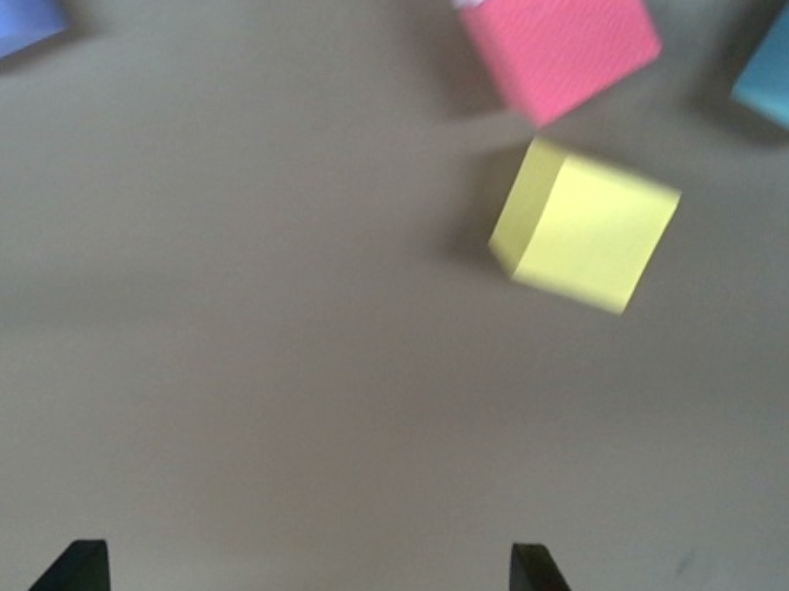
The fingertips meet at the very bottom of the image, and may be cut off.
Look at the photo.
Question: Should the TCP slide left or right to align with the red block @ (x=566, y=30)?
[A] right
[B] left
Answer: A

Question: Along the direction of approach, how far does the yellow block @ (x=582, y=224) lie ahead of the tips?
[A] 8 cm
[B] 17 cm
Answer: B

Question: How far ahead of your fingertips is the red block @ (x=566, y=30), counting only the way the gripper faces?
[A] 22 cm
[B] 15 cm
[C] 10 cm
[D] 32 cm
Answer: B

